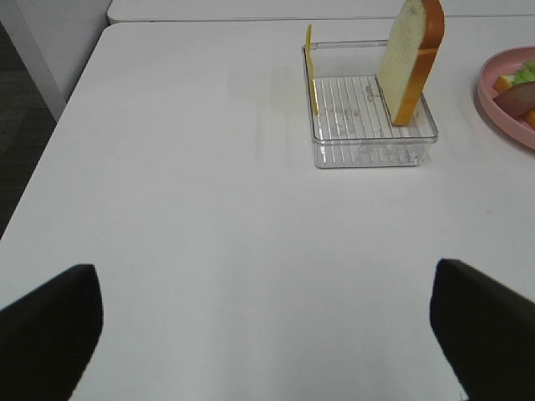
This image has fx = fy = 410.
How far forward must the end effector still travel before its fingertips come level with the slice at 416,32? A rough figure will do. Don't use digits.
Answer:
fifteen inches
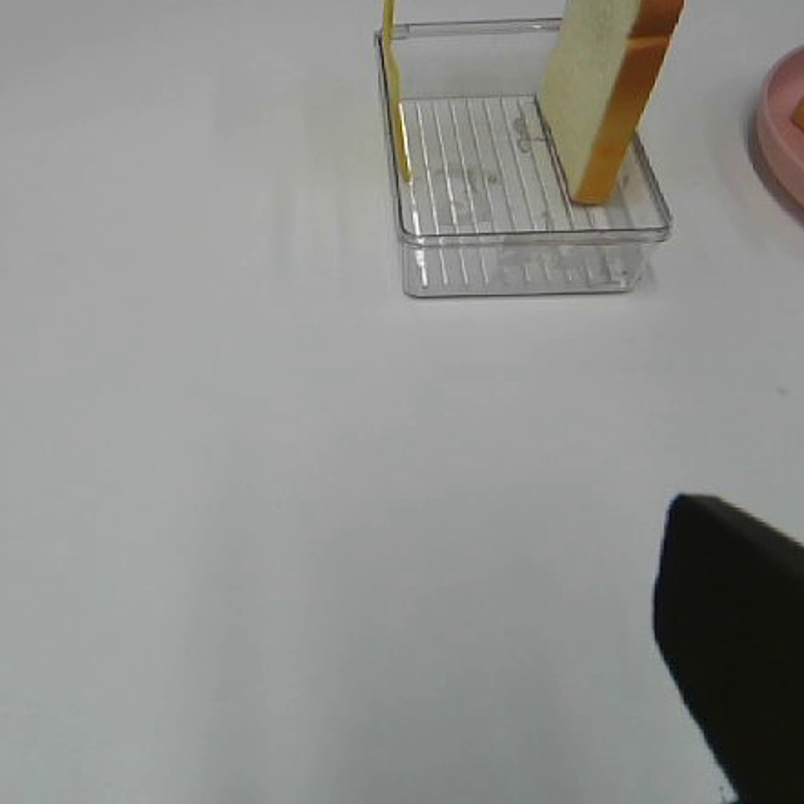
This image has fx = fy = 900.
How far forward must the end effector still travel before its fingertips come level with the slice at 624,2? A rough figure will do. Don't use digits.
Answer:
fifteen inches
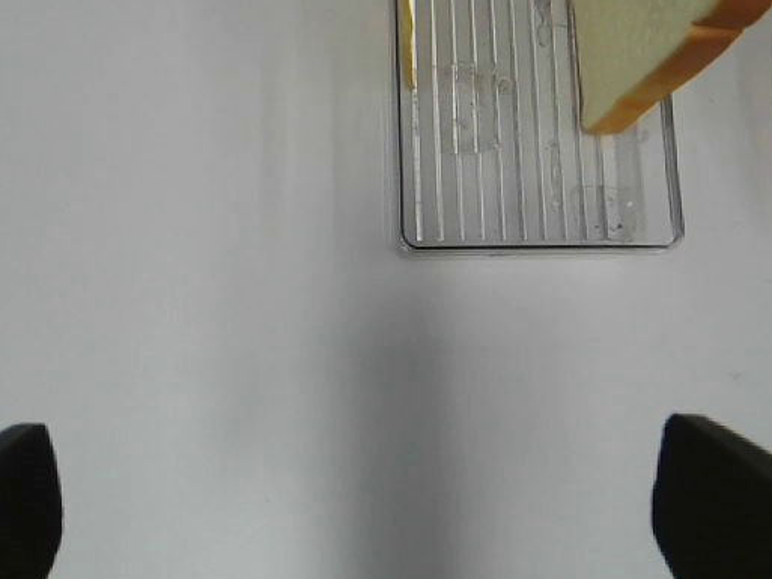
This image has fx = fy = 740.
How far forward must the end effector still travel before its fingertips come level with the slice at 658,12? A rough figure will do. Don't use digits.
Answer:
ten inches
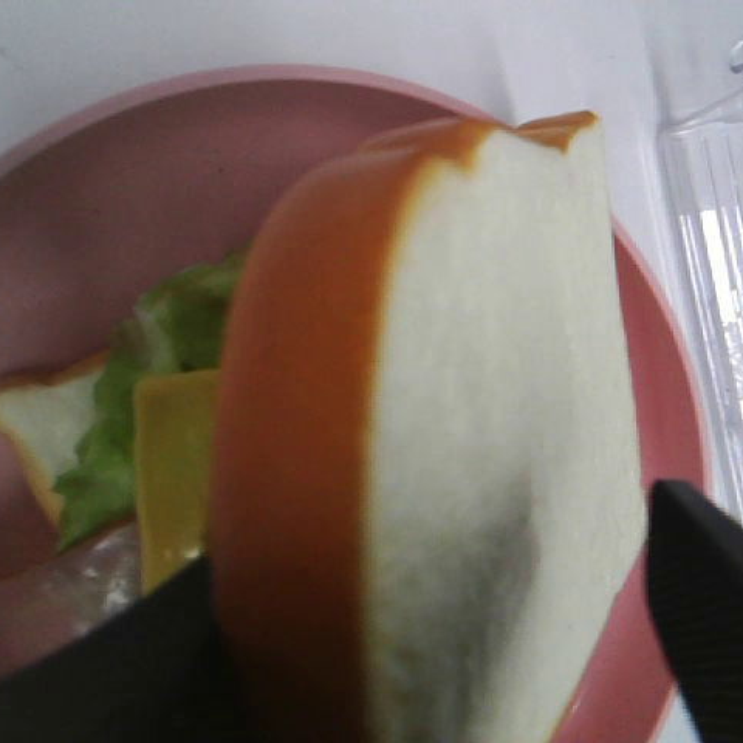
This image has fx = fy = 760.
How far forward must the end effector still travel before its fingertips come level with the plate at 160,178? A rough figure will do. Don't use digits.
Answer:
three inches
